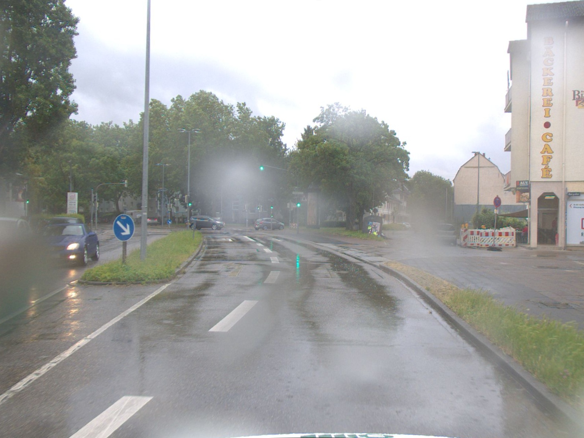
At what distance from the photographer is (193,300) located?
421 inches

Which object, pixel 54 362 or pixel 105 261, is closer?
pixel 54 362

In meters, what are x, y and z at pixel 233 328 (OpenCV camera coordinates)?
(-0.79, 1.42, 8.03)

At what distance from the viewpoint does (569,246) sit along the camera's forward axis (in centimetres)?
3217

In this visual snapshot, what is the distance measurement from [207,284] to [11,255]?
10430 millimetres

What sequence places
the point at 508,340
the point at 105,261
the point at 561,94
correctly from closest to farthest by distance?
the point at 508,340
the point at 105,261
the point at 561,94

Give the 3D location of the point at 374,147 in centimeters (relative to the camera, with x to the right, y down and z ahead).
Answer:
(765, -632, 5411)

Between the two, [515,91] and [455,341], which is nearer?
[455,341]

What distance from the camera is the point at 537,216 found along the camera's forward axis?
35898 mm

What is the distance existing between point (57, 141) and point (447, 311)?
31353 millimetres

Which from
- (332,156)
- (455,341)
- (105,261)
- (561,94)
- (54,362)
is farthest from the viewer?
(332,156)

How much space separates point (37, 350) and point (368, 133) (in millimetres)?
44441

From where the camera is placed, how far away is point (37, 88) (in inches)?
1282

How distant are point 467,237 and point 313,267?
30.1 metres

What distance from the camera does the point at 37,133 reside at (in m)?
36.3

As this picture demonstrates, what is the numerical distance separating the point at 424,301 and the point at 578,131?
25.7 metres

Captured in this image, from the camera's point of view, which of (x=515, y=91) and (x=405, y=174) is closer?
(x=515, y=91)

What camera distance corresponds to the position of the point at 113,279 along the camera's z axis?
1306 cm

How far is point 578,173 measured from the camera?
105ft

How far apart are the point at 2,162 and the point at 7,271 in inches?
698

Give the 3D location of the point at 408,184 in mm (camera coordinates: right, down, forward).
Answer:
(10470, -2991, 52443)

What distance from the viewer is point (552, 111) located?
32571mm

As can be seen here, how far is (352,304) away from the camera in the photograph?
10.2 m
